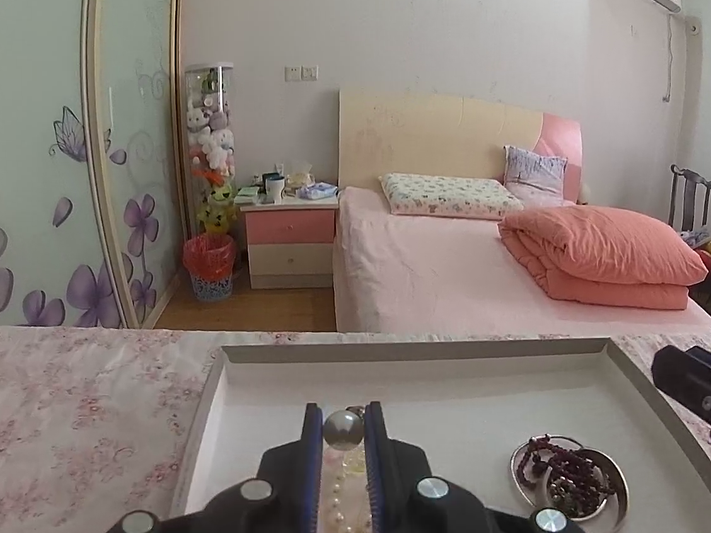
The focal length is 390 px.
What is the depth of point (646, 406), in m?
0.233
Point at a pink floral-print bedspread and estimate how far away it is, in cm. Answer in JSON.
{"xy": [34, 437], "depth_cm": 21.3}
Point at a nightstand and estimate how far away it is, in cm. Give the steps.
Pixel: (290, 235)
Edges: (288, 196), (290, 287)
Size in the image = √((290 − 288)² + (287 − 196)²) = 91 px
True size ≈ 46.5 cm
Depth = focal length × true size ÷ size in the image = 390 × 46.5 ÷ 91 = 199.3 cm
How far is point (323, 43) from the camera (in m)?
1.668
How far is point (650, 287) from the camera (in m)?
0.996
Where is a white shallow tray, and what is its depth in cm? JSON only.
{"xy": [465, 403], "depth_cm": 26.8}
